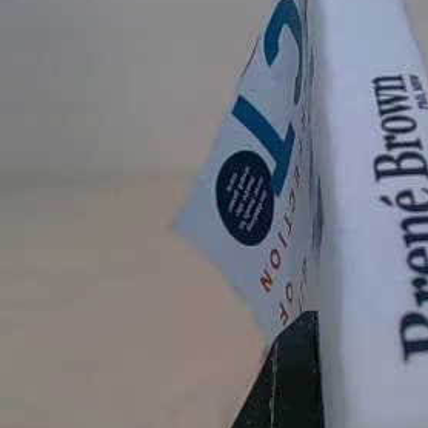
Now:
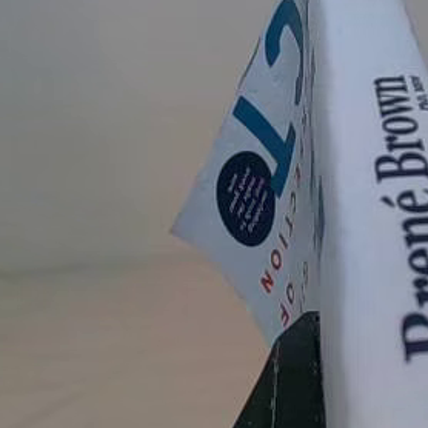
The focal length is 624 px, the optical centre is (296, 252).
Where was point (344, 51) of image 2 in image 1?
moved
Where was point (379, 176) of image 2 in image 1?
moved
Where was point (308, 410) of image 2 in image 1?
on the gripper
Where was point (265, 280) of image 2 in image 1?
moved
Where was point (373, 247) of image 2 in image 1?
moved
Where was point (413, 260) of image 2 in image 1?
moved
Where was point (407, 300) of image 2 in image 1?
moved
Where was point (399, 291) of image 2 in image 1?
moved
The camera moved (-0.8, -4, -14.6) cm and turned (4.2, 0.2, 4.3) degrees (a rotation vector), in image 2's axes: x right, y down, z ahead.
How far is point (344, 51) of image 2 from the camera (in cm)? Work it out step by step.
Same point in image 1: it moved, so can't triangulate
Depth ≈ 9.4 cm
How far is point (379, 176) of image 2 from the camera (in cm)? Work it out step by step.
Same point in image 1: it moved, so can't triangulate
Depth ≈ 7.5 cm
